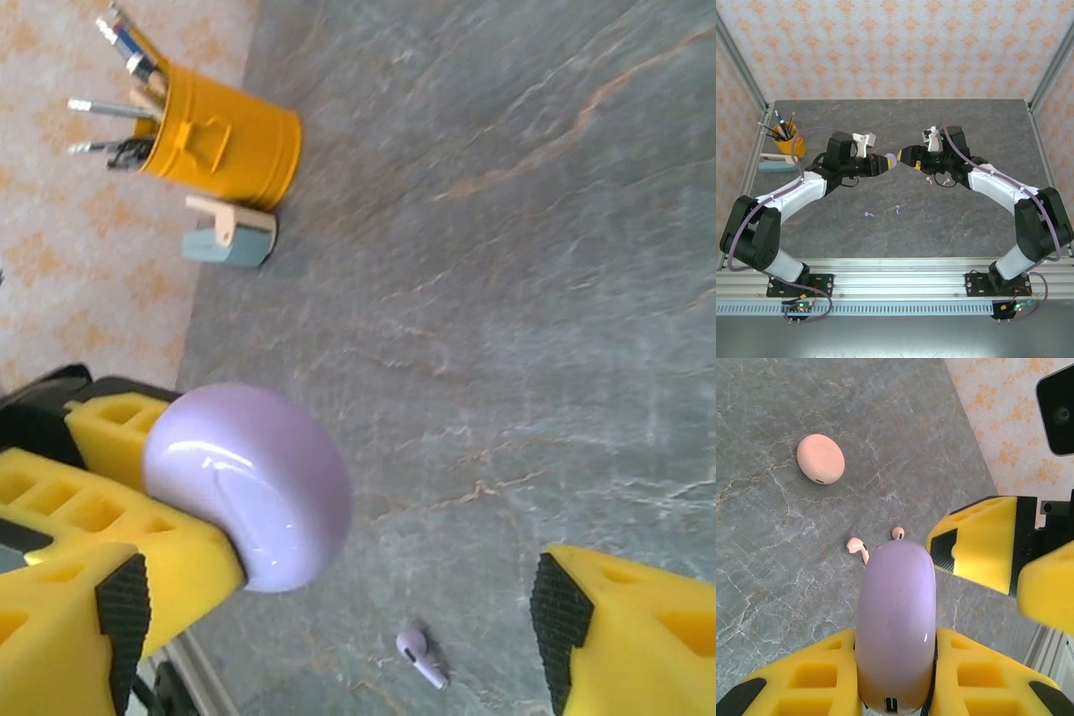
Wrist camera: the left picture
1. 60 mm wide hole, the case at x=252, y=486 pass or not
[A] No
[B] Yes
[B]
2. What is the longest dimension of the case at x=252, y=486?
[A] 46 mm
[B] 96 mm
[A]
3. From where this photo was taken, how far away is the case at x=252, y=486?
[A] 35 mm
[B] 113 mm
[C] 63 mm
[B]
